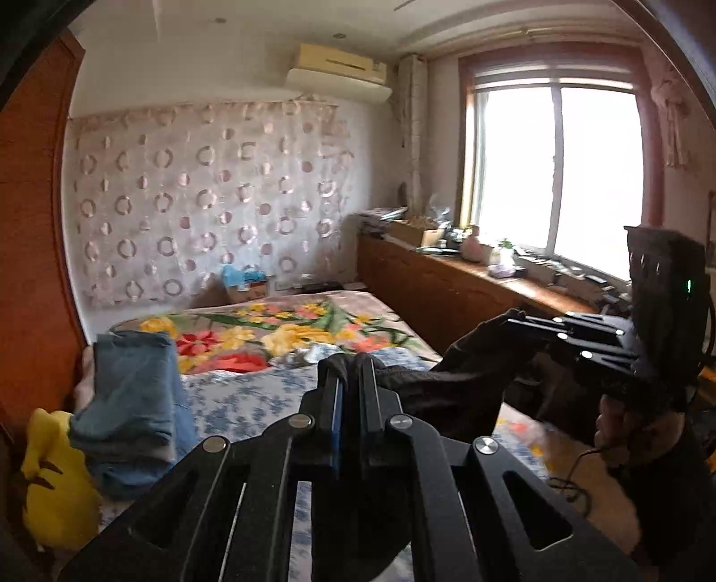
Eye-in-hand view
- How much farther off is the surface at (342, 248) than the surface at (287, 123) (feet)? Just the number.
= 2
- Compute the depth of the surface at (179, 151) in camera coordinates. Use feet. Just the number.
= 5
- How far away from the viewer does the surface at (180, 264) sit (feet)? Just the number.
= 5
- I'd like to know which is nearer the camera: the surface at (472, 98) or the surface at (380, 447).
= surface at (380, 447)
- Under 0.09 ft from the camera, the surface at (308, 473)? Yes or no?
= no
